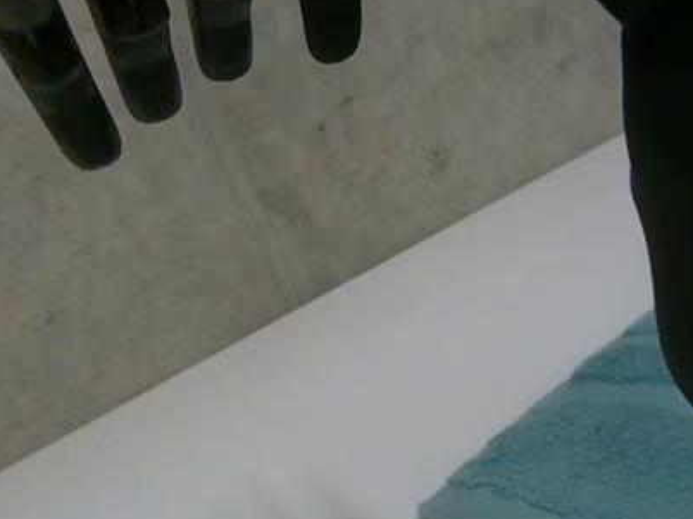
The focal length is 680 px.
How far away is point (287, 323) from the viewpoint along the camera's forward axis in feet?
2.153

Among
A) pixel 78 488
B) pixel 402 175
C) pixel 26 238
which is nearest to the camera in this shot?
pixel 78 488

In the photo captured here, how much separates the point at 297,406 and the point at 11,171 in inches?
12.56

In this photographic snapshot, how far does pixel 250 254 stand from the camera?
2.177 feet

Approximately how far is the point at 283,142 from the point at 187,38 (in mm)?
126

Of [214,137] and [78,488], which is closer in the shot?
[78,488]

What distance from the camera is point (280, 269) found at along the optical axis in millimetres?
677

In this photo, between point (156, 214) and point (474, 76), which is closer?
point (156, 214)

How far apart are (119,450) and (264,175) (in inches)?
11.38

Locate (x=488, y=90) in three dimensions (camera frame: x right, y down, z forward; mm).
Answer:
(157, -185, 761)

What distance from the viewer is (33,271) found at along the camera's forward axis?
0.587 metres

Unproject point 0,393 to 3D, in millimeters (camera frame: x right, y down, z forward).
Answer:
(-301, 117, 581)

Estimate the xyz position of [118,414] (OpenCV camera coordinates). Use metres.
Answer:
(-0.205, 0.140, 0.601)

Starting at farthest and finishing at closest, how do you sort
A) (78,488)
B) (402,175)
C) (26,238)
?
(402,175) > (26,238) > (78,488)

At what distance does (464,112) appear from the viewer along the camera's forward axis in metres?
0.751

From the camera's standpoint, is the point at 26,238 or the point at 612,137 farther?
the point at 612,137

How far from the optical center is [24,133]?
1.900 feet

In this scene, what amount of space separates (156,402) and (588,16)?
0.648 m

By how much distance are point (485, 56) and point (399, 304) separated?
32.6 cm

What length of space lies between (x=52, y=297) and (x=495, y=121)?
0.495 meters

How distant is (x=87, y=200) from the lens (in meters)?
0.602

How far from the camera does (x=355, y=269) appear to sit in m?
0.708

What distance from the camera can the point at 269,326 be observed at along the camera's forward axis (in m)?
0.663
